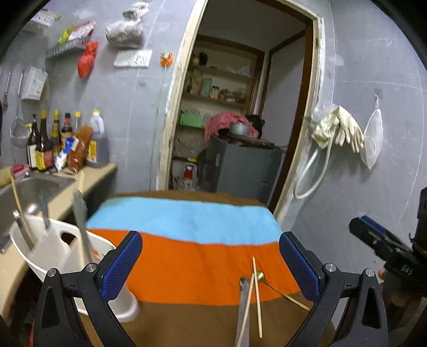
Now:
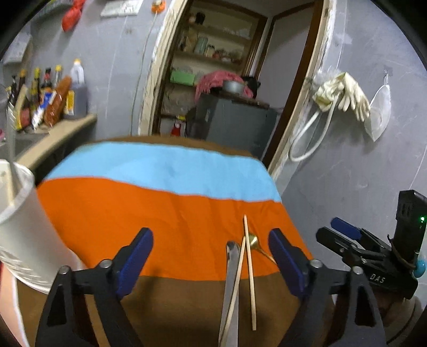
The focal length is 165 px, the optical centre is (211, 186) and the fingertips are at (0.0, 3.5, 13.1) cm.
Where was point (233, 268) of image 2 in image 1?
[245, 296]
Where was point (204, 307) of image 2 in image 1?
[225, 324]
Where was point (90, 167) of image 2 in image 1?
[125, 220]
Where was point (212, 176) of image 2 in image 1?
[226, 227]
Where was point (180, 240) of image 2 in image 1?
[205, 279]
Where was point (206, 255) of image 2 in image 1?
[225, 288]
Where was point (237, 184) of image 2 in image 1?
[247, 231]
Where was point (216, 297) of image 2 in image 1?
[233, 316]
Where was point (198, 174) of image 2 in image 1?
[215, 226]
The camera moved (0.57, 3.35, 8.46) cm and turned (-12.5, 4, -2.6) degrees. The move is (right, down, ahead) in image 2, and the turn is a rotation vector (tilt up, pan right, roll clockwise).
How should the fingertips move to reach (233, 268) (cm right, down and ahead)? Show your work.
Same point in image 1: (245, 296)
Lens distortion: too large to triangulate
Estimated depth ≈ 19.1 cm
Right of the camera ≈ 2.9 cm
Down from the camera ≈ 10.5 cm
From the fingertips = (right, down, depth) - fingertips = (2.9, 10.5, 19.1) - (0.0, 3.5, 13.1) = (2.9, 7.0, 6.0) cm
Would the fingertips close on that exact spot? no
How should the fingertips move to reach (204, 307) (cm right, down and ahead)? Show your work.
Same point in image 1: (225, 324)
Lens distortion: too large to triangulate
Estimated depth ≈ 14.1 cm
Right of the camera ≈ -0.7 cm
Down from the camera ≈ 13.0 cm
From the fingertips = (right, down, depth) - fingertips = (-0.7, 13.0, 14.1) - (0.0, 3.5, 13.1) = (-0.7, 9.5, 1.0) cm
Would the fingertips close on that exact spot? no
